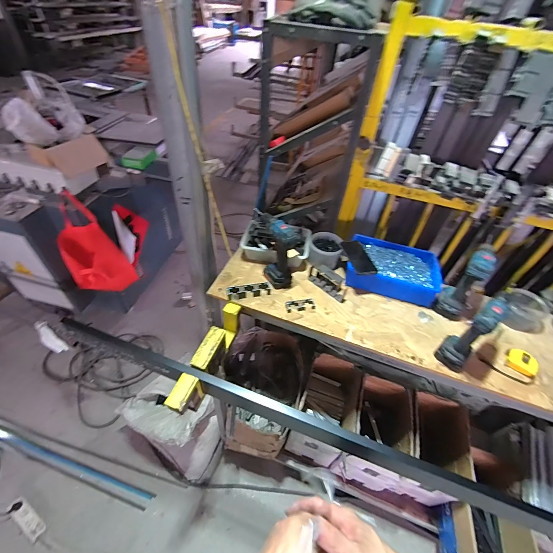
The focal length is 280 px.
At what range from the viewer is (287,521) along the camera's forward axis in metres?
0.36

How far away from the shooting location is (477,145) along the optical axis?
3.315 feet

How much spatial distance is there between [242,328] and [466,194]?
48.02 inches

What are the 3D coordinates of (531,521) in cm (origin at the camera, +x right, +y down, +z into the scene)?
(55.0, 52.9, 61.1)

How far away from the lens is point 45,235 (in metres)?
1.26

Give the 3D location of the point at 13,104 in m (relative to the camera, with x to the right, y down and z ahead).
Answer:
(-0.993, -0.651, 1.070)

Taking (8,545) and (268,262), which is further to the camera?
(8,545)

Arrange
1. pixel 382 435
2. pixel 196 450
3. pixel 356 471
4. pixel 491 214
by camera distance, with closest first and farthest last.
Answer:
pixel 491 214 < pixel 356 471 < pixel 382 435 < pixel 196 450

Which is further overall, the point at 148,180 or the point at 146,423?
the point at 148,180

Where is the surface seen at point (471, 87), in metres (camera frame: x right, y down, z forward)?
(0.528, -0.511, 0.765)

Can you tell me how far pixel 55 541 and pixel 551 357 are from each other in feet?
6.35

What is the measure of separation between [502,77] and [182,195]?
92.5cm

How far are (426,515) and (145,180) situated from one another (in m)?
1.94

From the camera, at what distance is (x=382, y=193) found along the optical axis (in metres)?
1.10

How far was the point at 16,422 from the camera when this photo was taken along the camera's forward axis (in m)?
1.43

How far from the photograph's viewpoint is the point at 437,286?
0.90m

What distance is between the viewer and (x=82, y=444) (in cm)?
136.6

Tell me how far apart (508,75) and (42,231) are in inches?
67.89

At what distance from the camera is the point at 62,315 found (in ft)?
5.74

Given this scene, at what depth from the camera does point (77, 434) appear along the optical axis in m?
1.39

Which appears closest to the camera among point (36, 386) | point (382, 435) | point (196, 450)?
point (382, 435)

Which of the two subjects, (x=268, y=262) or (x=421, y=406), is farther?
(x=421, y=406)

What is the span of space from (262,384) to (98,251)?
3.159 feet
